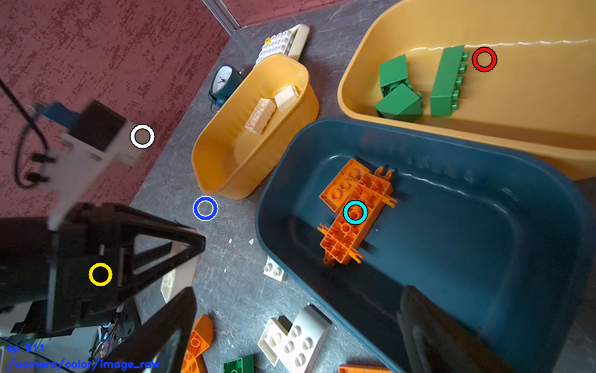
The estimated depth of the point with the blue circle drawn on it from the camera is 42.6 cm.
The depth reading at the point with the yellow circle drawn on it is 14.8 cm.
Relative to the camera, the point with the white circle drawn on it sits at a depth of 17.8 cm.
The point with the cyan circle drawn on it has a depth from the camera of 23.5 cm.
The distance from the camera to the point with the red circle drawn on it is 23.7 cm.
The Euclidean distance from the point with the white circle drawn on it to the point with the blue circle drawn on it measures 26.7 cm.
